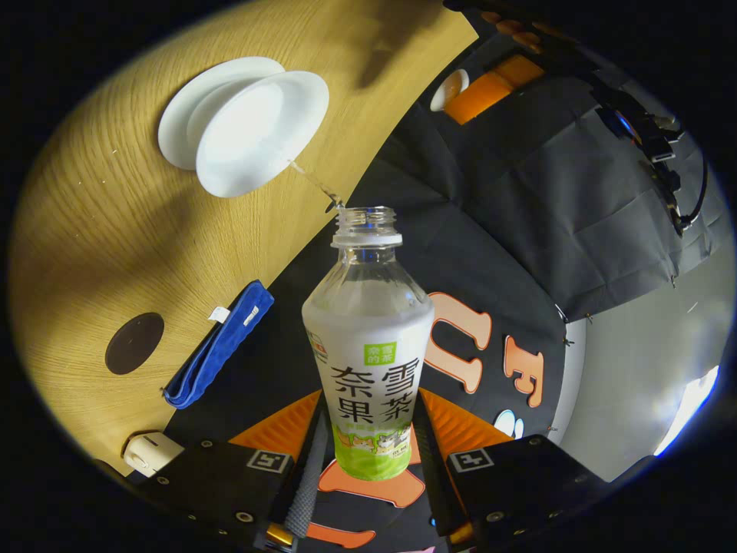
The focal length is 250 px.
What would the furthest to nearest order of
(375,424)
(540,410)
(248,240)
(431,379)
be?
1. (540,410)
2. (431,379)
3. (248,240)
4. (375,424)

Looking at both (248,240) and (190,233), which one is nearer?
(190,233)

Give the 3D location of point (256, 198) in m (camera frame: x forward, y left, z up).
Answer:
(0.248, 0.127, 0.101)

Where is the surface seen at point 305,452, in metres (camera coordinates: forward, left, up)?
(0.070, 0.024, -0.076)

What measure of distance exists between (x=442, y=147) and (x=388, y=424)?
0.95 m

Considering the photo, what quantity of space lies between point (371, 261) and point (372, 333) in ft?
0.10

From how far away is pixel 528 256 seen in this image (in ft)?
2.91

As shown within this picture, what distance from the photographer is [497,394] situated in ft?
2.09

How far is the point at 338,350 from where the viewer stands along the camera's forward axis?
8.3cm

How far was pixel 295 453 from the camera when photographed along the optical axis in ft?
0.22

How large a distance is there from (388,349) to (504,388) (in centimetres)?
82.9

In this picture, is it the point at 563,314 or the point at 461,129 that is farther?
the point at 563,314

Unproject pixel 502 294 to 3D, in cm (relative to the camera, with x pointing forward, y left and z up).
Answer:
(80.7, -48.8, -7.2)

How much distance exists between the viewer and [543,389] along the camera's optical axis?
0.76 meters

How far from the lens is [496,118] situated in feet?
2.00

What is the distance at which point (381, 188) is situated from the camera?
0.77 meters

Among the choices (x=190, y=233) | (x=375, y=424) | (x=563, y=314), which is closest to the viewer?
(x=375, y=424)

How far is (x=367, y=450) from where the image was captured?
10.3 cm

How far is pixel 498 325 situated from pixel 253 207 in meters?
0.81

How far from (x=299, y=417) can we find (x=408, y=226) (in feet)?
2.31

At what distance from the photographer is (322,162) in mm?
336

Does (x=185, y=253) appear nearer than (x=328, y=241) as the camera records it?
Yes

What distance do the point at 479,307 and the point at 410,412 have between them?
28.14 inches
